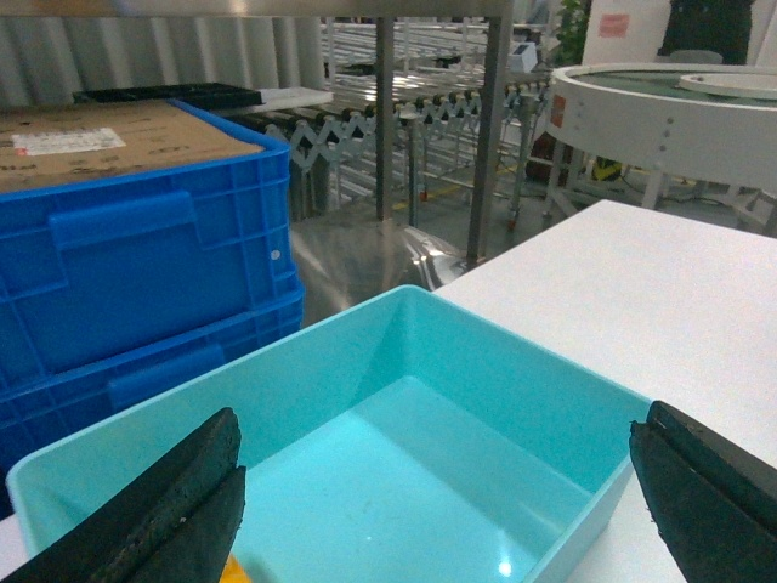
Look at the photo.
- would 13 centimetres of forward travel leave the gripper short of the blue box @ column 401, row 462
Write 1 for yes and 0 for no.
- 1
